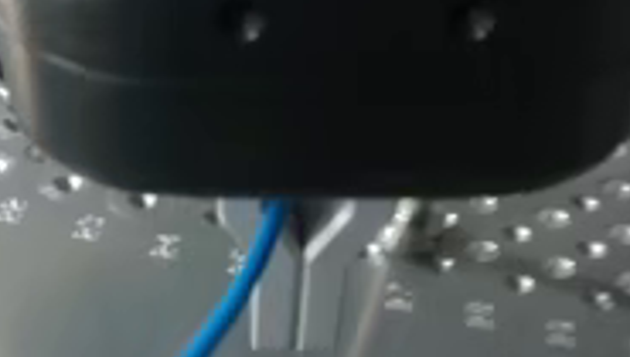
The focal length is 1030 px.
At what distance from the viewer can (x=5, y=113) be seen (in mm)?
284

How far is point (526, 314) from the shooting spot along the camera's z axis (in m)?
0.262

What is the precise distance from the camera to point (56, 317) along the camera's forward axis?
0.752ft

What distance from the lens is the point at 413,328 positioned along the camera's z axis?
0.822 ft

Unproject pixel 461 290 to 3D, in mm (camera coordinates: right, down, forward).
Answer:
(37, 28, 264)

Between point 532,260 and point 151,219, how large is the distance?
0.331ft

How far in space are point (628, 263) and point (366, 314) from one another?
0.079m

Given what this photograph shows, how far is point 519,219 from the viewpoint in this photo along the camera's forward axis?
291 millimetres

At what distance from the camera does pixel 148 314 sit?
0.775 feet

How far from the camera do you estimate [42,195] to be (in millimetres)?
261

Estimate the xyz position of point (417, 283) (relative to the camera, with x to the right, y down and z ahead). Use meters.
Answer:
(0.026, 0.027, 0.263)

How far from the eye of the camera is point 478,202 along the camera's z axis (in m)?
0.292

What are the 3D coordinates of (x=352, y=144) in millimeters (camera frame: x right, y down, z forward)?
(3, -3, 88)

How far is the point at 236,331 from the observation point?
23.7 cm
